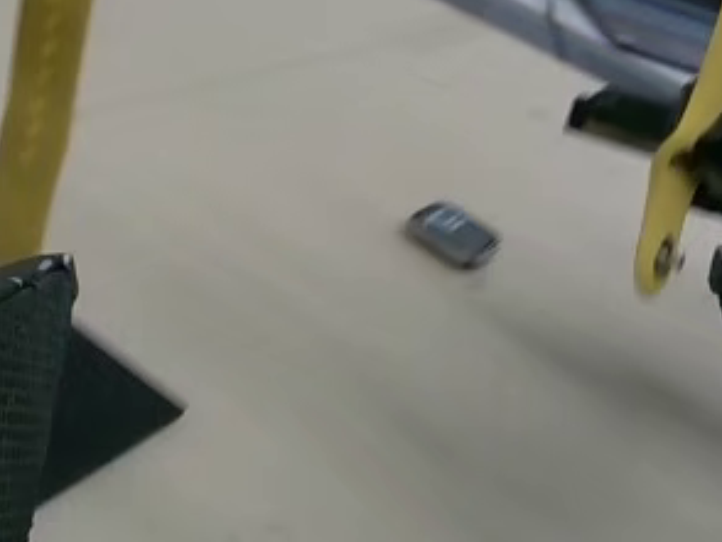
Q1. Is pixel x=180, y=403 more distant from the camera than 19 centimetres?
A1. yes

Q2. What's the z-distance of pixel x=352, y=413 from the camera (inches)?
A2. It's about 13.3 inches away.

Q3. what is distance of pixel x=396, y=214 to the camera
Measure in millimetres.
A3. I'd say 469 millimetres.

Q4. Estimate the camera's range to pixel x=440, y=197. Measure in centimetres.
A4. The depth is 49.9 centimetres.

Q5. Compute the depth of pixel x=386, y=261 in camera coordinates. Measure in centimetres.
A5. The camera is 42.9 centimetres from pixel x=386, y=261.

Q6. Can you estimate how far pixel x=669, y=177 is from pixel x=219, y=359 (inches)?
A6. Looks like 6.6 inches.

